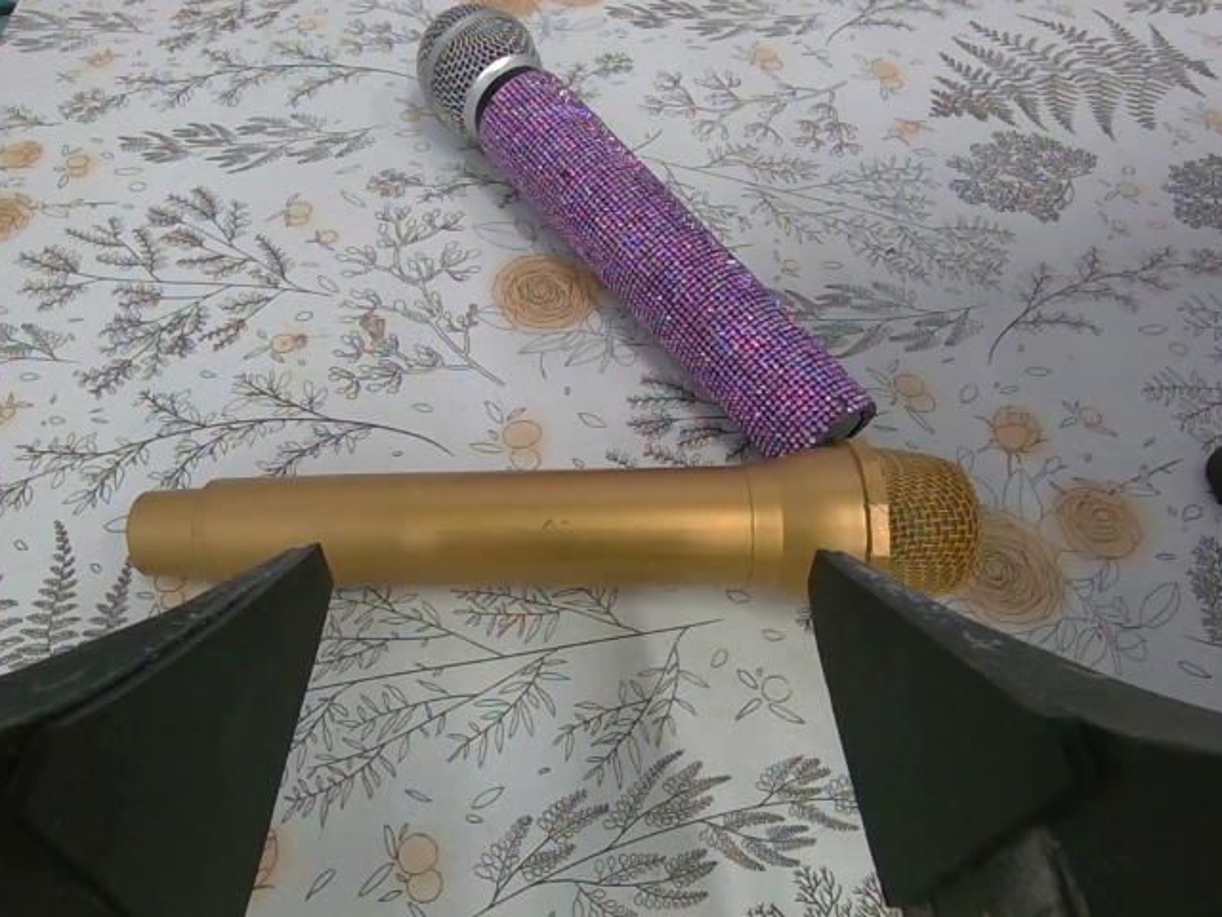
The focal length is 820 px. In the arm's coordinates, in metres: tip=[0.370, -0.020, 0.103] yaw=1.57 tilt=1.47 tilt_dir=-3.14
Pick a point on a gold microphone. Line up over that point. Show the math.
Gold microphone: at (648, 526)
Spot straight below the gripper: (559, 723)
Error right in the picture ≈ 0.022 m
Error up in the picture ≈ 0.043 m
Picture right, in the arm's axes = (cos(yaw), sin(yaw)) = (cos(1.57), sin(1.57)) = (0.001, 1.000)
Picture up, in the arm's axes = (-sin(yaw), cos(yaw)) = (-1.000, 0.001)
Move = error right * picture right + error up * picture up = 0.022 * (0.001, 1.000) + 0.043 * (-1.000, 0.001) = (-0.043, 0.022) m
Target = tip + move = (0.370, -0.020) + (-0.043, 0.022) = (0.327, 0.002) m
Length of the move = sqrt((-0.043)^2 + 0.022^2) = 0.048 m
Lined up before the move (within 0.02 m)? 0.048 >= 0.02, so no
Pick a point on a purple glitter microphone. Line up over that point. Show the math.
Purple glitter microphone: at (705, 306)
Spot straight below the gripper: (559, 723)
Error right in the picture ≈ 0.044 m
Error up in the picture ≈ 0.123 m
Picture right, in the arm's axes = (cos(yaw), sin(yaw)) = (cos(1.57), sin(1.57)) = (0.001, 1.000)
Picture up, in the arm's axes = (-sin(yaw), cos(yaw)) = (-1.000, 0.001)
Move = error right * picture right + error up * picture up = 0.044 * (0.001, 1.000) + 0.123 * (-1.000, 0.001) = (-0.123, 0.044) m
Target = tip + move = (0.370, -0.020) + (-0.123, 0.044) = (0.247, 0.024) m
Length of the move = sqrt((-0.123)^2 + 0.044^2) = 0.131 m
Lined up before the move (within 0.02 m)? 0.131 >= 0.02, so no
